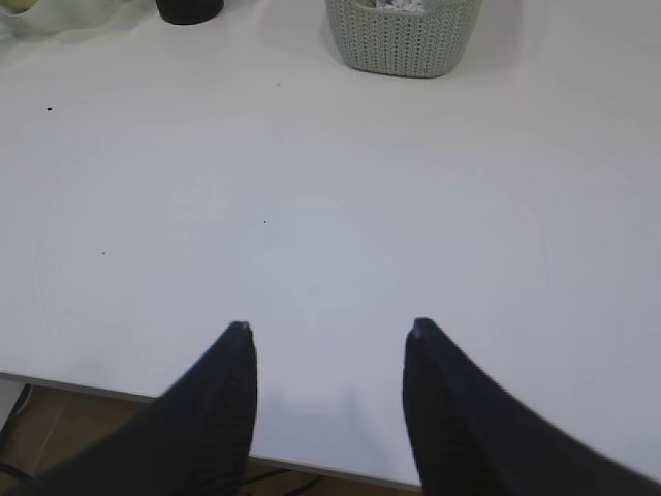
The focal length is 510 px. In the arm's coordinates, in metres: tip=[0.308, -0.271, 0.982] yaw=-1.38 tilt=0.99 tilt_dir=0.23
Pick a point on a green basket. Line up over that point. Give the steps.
Green basket: at (384, 41)
Where the gripper would land: (342, 462)
Error right in the picture ≈ 0.050 m
Error up in the picture ≈ 0.365 m
Picture right, in the arm's axes = (cos(yaw), sin(yaw)) = (cos(-1.38), sin(-1.38)) = (0.190, -0.982)
Picture up, in the arm's axes = (-sin(yaw), cos(yaw)) = (0.982, 0.190)
Move = error right × picture right + error up × picture up = 0.050 × (0.190, -0.982) + 0.365 × (0.982, 0.190) = (0.368, 0.020) m
Target = tip + move = (0.308, -0.271) + (0.368, 0.020) = (0.676, -0.251) m
Distance to move = √(0.368² + 0.020²) = 0.369 m
Lined up before moving (within 0.02 m)? 0.369 ≥ 0.02, so no
